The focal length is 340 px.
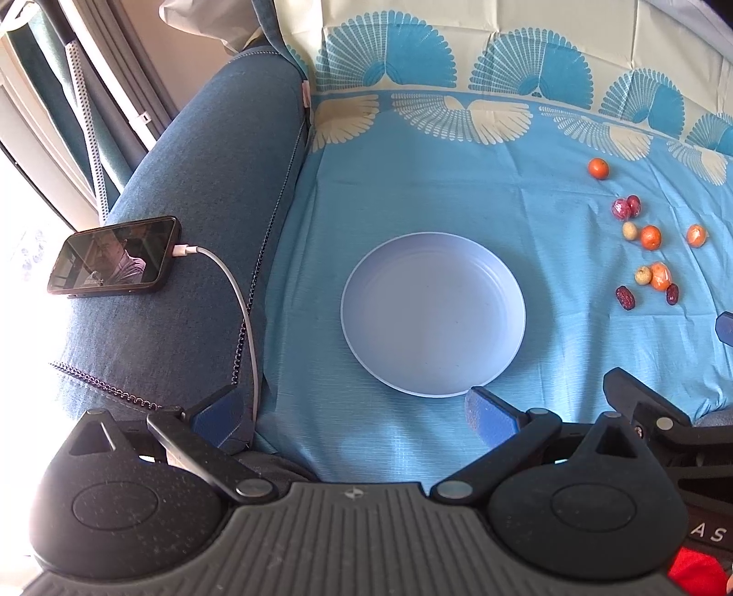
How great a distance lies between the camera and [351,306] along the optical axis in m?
0.367

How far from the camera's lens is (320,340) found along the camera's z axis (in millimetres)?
362

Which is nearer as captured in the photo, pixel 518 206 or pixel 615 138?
pixel 518 206

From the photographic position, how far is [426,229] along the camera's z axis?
43.2 cm

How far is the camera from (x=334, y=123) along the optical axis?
22.75 inches

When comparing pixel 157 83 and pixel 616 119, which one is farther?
pixel 157 83

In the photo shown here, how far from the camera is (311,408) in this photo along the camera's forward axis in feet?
1.085

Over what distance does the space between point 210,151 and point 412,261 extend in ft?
0.902

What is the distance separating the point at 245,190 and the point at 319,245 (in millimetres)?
116

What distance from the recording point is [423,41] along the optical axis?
469mm

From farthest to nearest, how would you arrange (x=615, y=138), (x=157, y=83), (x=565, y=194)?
1. (x=157, y=83)
2. (x=615, y=138)
3. (x=565, y=194)

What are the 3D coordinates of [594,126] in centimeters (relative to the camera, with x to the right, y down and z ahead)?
(48.1, -36.6, 49.5)

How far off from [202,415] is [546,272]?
40.7 centimetres

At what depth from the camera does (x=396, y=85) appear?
0.543m

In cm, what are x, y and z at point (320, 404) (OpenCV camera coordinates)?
(-3.7, 9.8, 33.3)

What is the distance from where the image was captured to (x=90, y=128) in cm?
43.9

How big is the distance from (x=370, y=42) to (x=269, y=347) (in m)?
0.544

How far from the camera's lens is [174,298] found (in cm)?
26.3

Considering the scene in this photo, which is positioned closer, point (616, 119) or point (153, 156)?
point (153, 156)

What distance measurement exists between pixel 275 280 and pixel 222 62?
0.731 m

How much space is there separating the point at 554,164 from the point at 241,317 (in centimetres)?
52.2

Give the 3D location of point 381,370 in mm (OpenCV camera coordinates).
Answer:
(24, 62, 333)

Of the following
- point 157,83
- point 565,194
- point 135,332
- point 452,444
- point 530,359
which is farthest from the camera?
point 157,83
